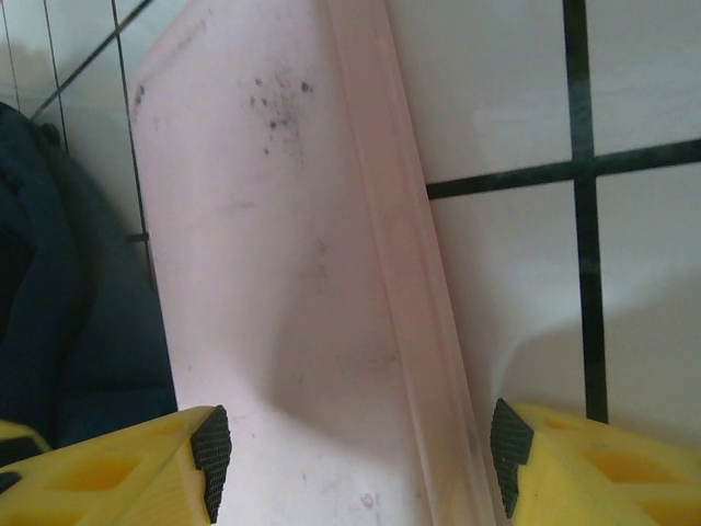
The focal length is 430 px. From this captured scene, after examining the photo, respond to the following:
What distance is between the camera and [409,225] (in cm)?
9.0

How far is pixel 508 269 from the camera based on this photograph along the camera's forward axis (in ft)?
0.31

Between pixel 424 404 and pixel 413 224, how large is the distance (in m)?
0.04

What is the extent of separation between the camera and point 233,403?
11.1cm

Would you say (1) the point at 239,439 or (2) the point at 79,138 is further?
(2) the point at 79,138

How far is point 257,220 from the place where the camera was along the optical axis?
9.8cm

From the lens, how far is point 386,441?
0.08m

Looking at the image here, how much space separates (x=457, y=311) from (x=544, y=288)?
0.071ft

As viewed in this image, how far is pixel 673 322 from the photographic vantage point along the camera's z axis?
0.250 feet

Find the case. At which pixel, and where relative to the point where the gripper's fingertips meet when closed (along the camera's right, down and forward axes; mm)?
(274, 241), offset (-19, -40, 2)

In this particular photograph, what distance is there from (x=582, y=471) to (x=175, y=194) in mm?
114

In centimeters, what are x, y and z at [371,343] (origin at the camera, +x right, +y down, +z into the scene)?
(0.4, 1.4, 8.2)

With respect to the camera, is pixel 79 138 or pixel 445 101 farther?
pixel 79 138

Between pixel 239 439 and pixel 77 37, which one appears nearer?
pixel 239 439

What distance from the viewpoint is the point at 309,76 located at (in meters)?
0.09

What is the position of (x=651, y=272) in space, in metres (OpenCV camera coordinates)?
(0.054, 0.001, 0.078)

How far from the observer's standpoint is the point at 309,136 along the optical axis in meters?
0.09

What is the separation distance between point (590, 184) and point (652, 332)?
30 millimetres
